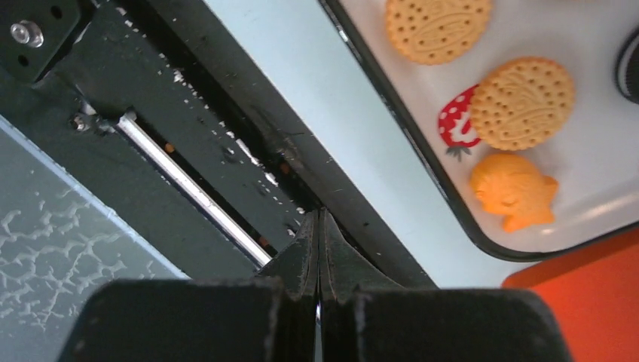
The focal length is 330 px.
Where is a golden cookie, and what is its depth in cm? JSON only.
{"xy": [522, 102], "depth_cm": 16.3}
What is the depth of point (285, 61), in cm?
18.2
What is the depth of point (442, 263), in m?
0.237
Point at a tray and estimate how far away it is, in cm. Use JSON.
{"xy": [573, 32], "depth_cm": 15.5}
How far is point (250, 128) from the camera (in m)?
0.211
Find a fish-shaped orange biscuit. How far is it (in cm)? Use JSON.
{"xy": [515, 191], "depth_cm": 18.2}
